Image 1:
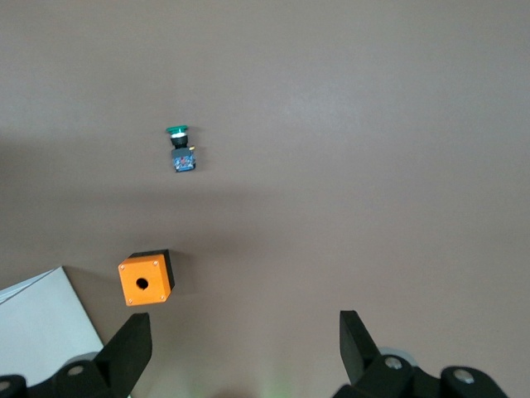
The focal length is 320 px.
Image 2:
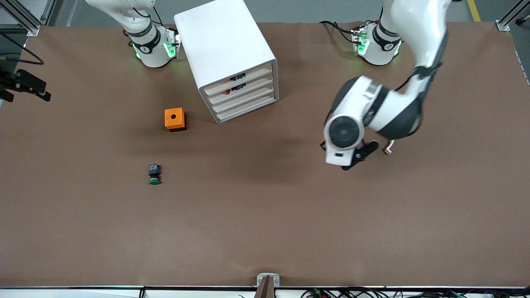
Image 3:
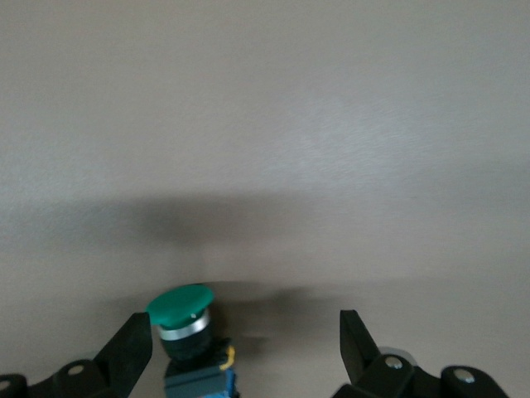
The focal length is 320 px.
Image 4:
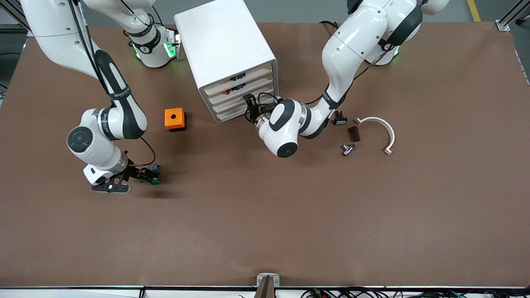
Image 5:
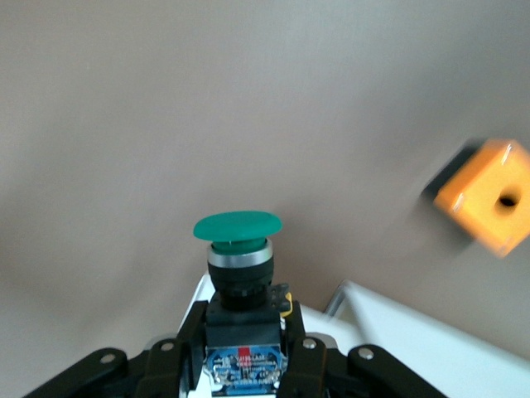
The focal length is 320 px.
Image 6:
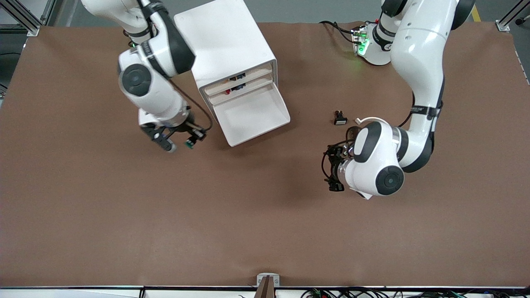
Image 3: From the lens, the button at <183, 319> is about 6.6 inches away.
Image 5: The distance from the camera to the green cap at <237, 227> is 5.2 inches.
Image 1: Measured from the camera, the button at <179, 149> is 22.1 inches away.
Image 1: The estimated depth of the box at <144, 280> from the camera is 22.6 inches.
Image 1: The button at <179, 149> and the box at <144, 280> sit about 9.6 inches from each other.
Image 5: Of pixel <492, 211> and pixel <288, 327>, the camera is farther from pixel <492, 211>.
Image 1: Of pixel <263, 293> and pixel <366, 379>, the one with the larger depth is pixel <263, 293>.
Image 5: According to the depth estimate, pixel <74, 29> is 12.8 inches from the camera.
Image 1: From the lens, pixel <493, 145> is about 22.8 inches away.
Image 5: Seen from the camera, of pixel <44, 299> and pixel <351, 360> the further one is pixel <44, 299>.
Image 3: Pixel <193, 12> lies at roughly 7.3 inches from the camera.
